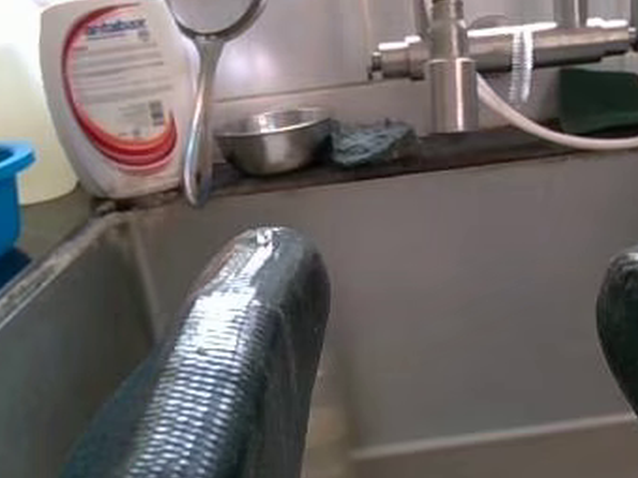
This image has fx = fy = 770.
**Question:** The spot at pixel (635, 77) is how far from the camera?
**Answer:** 522 millimeters

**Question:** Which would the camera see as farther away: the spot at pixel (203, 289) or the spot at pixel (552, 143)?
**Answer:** The spot at pixel (552, 143)

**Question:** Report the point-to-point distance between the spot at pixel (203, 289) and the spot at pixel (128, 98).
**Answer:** 453 millimeters

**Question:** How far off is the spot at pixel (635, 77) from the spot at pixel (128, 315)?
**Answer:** 391 millimeters

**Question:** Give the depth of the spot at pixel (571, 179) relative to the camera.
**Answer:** 501 millimeters

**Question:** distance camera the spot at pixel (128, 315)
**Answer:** 511 millimeters

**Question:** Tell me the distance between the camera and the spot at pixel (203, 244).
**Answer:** 534 millimeters

